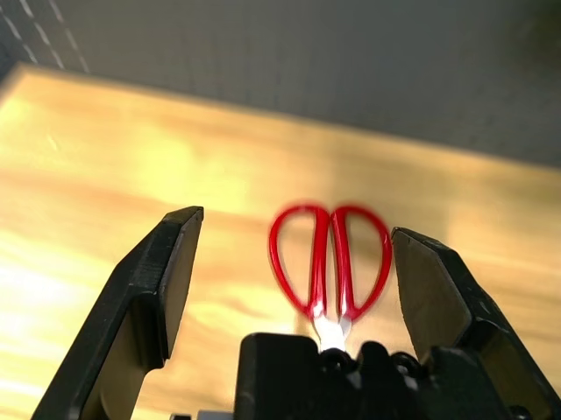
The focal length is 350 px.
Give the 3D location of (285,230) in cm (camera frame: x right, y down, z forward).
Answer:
(0.4, 1.3, 24.7)

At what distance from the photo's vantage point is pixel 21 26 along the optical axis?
0.801 ft

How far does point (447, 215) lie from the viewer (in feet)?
0.821

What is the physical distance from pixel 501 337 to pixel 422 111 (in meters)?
0.223

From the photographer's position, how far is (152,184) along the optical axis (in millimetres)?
266

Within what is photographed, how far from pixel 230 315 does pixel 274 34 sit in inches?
7.23

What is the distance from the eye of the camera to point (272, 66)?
0.802ft

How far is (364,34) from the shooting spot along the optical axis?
215 mm

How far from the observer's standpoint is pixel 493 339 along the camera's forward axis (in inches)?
3.01

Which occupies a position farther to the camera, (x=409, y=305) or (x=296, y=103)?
(x=296, y=103)

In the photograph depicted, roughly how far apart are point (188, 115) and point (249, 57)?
0.271 feet

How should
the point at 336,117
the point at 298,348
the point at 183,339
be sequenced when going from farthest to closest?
the point at 336,117
the point at 183,339
the point at 298,348

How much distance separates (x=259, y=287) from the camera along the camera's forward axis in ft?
0.750

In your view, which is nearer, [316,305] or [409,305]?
[409,305]

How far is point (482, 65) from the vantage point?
8.75 inches

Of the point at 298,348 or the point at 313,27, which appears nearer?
the point at 298,348

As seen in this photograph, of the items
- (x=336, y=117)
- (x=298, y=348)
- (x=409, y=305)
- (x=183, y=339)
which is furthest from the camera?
(x=336, y=117)

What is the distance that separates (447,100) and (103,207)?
0.870ft

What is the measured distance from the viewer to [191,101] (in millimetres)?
285

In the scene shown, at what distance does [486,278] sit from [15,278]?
31.7cm

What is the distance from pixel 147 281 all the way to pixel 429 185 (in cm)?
23.5

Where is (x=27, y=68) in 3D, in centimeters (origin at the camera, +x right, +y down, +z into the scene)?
(-20.4, -11.6, 27.9)

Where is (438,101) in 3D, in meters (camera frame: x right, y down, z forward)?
(0.117, -0.081, 0.253)
